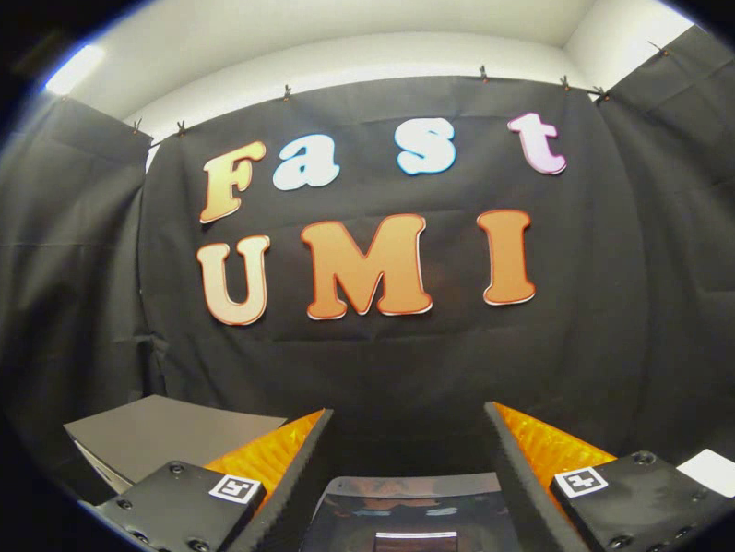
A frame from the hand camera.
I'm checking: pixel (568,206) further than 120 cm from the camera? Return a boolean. false
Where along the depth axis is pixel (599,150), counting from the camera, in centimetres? 80.1 cm
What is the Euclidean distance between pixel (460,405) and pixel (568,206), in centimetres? 84.3 cm
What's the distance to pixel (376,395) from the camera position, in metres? 0.851 m
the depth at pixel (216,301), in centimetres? 94.2 cm
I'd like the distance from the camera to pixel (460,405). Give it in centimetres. 81.3 cm
